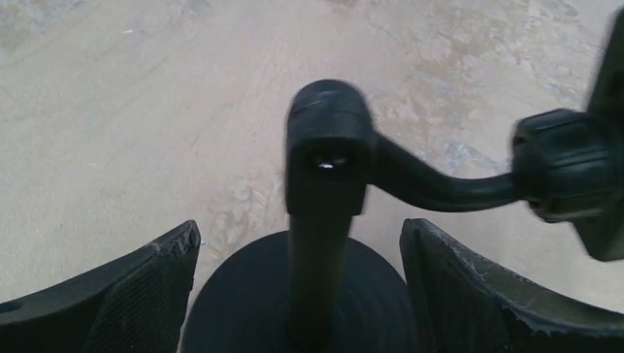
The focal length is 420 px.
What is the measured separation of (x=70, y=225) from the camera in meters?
0.23

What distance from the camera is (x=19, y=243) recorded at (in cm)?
22.7

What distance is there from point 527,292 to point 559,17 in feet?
1.38

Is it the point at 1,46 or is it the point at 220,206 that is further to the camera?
the point at 1,46

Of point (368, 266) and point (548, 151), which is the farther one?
point (368, 266)

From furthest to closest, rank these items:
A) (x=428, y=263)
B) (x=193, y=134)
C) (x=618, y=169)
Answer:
(x=193, y=134) > (x=428, y=263) > (x=618, y=169)

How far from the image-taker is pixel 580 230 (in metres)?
0.11

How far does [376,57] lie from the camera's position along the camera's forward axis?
0.34 meters

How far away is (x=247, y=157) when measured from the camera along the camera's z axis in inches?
10.66

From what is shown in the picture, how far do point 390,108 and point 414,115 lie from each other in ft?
0.06

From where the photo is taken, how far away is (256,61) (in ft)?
1.09

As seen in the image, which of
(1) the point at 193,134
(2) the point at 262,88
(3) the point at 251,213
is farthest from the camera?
(2) the point at 262,88

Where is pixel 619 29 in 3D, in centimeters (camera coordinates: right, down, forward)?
(6.1, -2.9, 7.9)

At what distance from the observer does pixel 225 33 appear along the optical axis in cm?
35.3

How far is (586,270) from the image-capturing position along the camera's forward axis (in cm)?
23.1

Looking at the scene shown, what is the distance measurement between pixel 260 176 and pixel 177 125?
73mm

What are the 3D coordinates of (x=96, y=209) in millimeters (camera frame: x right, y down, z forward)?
(-122, 19, 242)

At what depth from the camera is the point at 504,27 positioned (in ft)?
1.26

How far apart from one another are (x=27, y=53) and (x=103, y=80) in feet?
0.23

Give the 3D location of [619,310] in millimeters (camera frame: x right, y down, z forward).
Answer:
(165, 72, 217)

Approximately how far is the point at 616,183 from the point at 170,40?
335 mm

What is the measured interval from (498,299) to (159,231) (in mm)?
196
